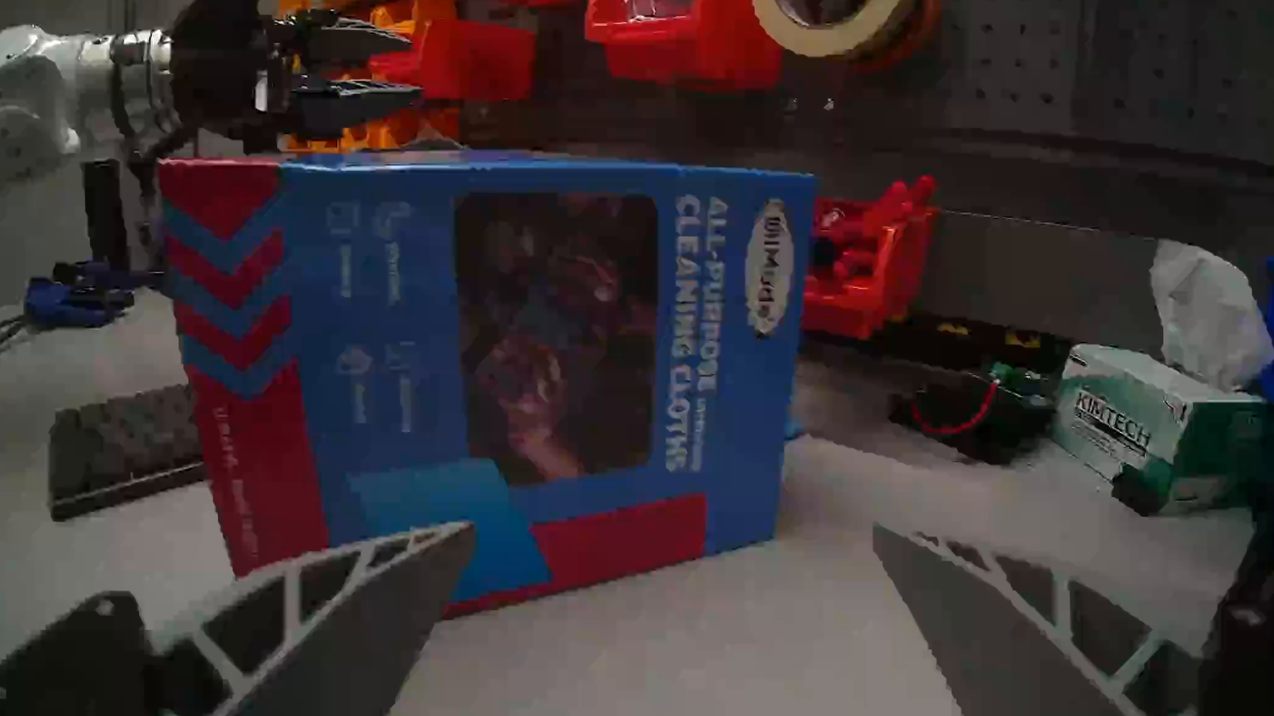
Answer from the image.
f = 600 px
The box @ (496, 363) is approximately 9.2 inches in width.
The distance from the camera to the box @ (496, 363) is 8.4 inches.
